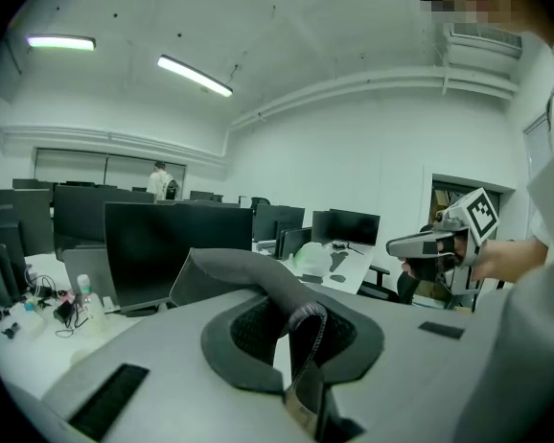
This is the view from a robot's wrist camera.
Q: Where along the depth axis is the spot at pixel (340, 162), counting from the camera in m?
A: 1.81
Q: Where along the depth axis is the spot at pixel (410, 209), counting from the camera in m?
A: 1.26
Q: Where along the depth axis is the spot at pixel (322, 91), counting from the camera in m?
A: 1.56
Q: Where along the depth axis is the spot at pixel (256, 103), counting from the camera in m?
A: 2.60
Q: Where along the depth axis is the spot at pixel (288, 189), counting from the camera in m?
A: 2.41
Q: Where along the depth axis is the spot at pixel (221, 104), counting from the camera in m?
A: 2.63
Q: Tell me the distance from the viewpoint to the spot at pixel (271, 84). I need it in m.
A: 2.06
